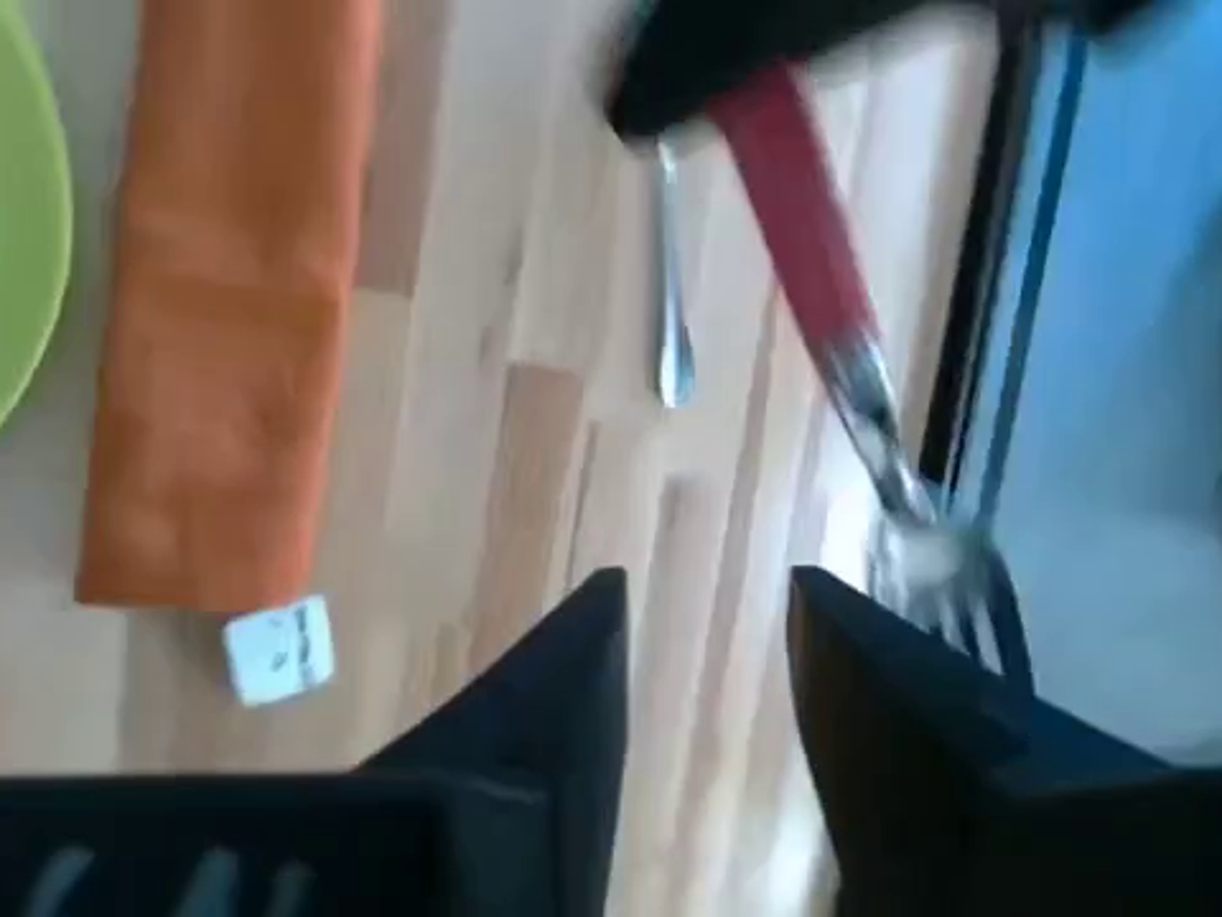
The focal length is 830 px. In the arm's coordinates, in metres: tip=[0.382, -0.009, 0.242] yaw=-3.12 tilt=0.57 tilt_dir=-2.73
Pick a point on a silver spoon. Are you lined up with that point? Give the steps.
Silver spoon: at (673, 284)
Spot straight below the gripper: (336, 421)
Error right in the image ≈ 0.156 m
Error up in the image ≈ 0.057 m
Image right, in the arm's axes = (cos(yaw), sin(yaw)) = (cos(-3.12), sin(-3.12)) = (-1.000, -0.022)
Image up, in the arm's axes = (-sin(yaw), cos(yaw)) = (0.022, -1.000)
Move = error right × image right + error up × image up = 0.156 × (-1.000, -0.022) + 0.057 × (0.022, -1.000) = (-0.155, -0.060) m
New position = tip + move = (0.382, -0.009) + (-0.155, -0.060) = (0.227, -0.069) m
Length of the move = √((-0.155)² + (-0.060)²) = 0.166 m
Lined up (within 0.02 m)? 0.166 ≥ 0.02, so no
